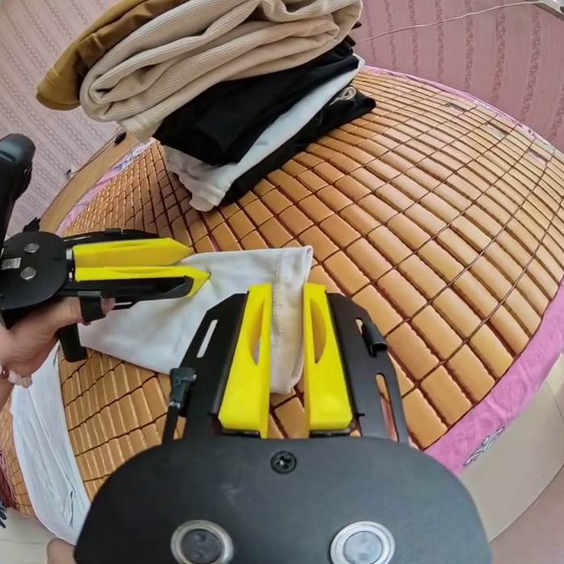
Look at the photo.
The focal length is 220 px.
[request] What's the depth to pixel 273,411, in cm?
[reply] 15.1 centimetres.
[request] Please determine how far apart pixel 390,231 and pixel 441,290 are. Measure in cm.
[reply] 7.0 centimetres.
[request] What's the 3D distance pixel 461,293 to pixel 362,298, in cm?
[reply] 8.3 centimetres.
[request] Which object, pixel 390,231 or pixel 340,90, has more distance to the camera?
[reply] Pixel 340,90.
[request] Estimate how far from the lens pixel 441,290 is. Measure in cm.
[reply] 14.9 centimetres.
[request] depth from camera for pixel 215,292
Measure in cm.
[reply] 20.7 centimetres.
